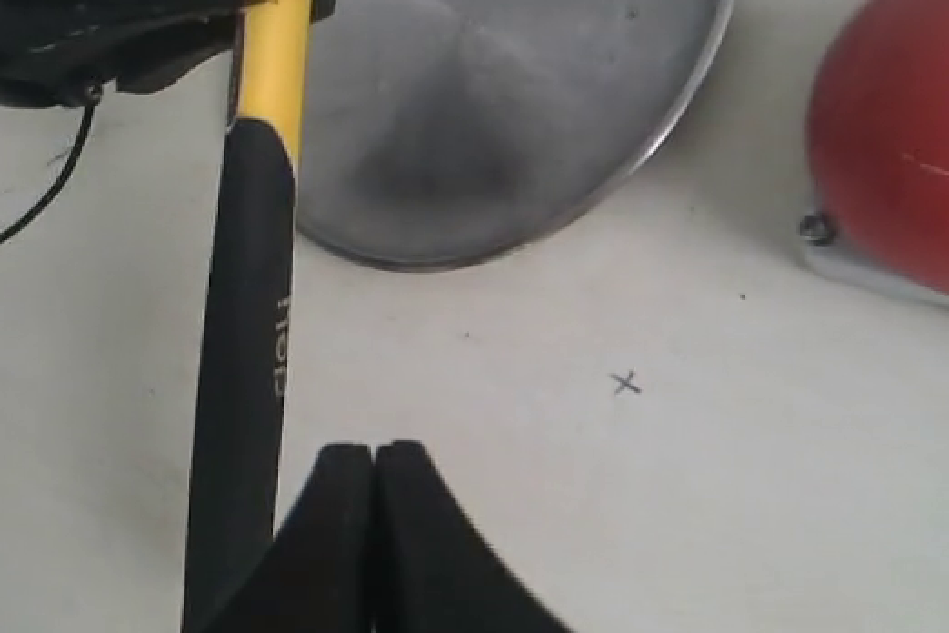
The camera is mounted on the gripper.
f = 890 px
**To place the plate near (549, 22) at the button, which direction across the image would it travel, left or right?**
right

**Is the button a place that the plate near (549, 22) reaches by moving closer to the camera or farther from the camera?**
closer

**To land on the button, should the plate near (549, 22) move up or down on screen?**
down

